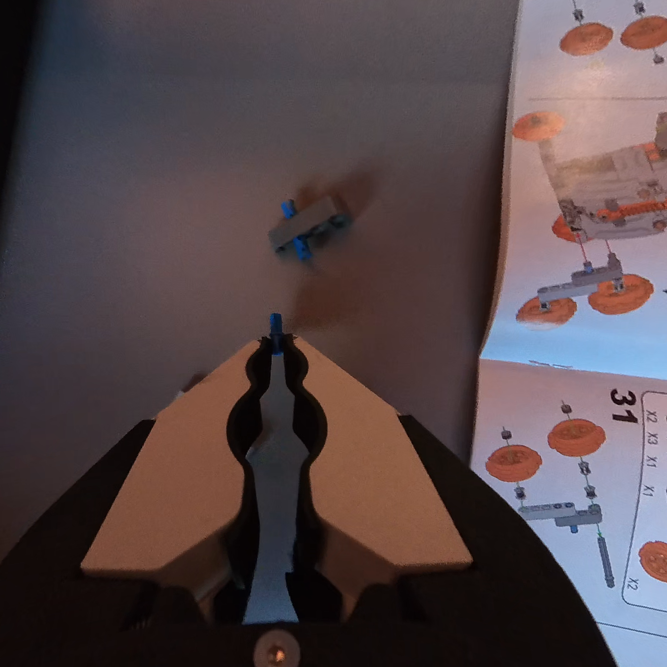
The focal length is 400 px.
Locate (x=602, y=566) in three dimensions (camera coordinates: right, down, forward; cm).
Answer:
(8.7, 7.9, 13.7)

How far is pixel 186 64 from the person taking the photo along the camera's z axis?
0.602ft

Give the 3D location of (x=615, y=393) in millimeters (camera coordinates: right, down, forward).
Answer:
(93, 22, 148)

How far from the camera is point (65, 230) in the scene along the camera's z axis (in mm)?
173

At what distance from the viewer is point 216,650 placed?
45mm

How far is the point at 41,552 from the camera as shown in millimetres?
56

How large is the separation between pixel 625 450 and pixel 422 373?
0.068 metres

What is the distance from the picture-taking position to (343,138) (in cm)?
17.4

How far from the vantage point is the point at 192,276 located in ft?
0.547

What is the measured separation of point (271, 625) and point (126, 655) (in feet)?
0.061

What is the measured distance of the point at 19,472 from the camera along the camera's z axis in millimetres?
154

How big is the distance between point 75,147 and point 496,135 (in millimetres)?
180

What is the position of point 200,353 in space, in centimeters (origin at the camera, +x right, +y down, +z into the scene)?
(-5.7, 1.0, 16.0)

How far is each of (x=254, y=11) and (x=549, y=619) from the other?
229mm

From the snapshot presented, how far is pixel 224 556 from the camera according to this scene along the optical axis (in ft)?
0.208

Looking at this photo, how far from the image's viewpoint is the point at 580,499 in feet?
0.459

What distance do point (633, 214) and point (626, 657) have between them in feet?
0.473
